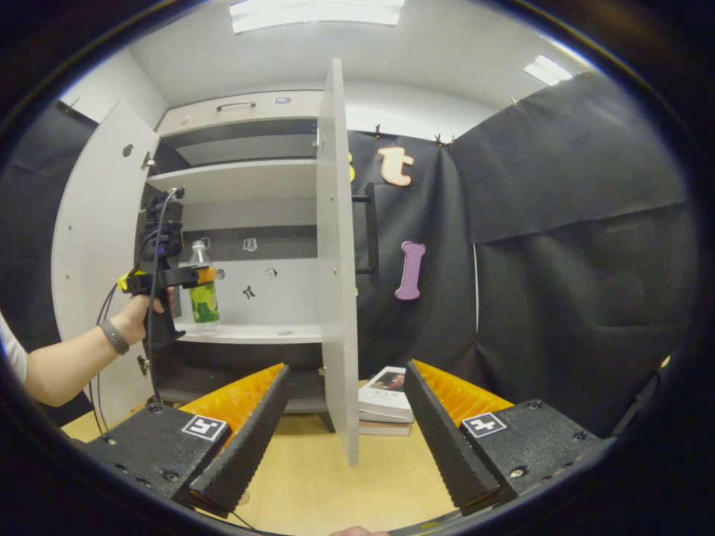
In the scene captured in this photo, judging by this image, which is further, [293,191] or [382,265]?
[382,265]

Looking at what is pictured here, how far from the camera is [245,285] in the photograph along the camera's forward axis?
730 millimetres

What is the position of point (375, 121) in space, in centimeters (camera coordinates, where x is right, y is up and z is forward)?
(12.7, 99.6, 118.0)

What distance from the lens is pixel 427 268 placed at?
42.56 inches

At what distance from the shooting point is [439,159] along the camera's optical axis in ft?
3.743

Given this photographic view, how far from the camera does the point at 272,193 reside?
69.1 cm

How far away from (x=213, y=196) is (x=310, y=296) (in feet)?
1.652

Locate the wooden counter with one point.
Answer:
[325,484]

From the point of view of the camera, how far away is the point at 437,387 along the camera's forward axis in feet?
0.358

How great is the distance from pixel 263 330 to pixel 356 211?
27.73 inches

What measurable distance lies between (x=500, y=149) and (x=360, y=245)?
0.866m

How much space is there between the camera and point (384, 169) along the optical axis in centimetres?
108.7

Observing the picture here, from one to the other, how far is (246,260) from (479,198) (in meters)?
1.080

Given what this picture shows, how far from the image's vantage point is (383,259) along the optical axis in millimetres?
1038

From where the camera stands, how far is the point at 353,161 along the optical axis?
3.513ft

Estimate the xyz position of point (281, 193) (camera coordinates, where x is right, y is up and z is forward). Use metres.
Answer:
(-0.241, 0.271, 0.702)

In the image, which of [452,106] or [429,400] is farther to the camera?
[452,106]

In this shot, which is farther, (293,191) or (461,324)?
(461,324)
